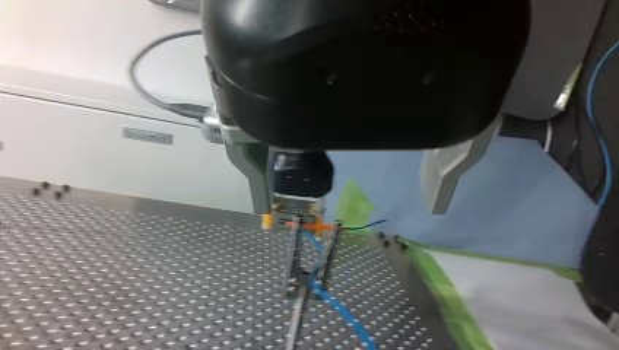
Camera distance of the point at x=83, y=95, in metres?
1.096 metres
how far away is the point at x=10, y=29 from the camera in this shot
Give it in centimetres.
119.7 centimetres
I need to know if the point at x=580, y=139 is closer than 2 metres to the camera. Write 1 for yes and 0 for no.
1
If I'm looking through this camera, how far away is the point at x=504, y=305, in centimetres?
61.8 centimetres
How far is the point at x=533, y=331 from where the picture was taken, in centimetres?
56.8 centimetres
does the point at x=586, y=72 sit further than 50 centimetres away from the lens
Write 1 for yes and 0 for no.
1
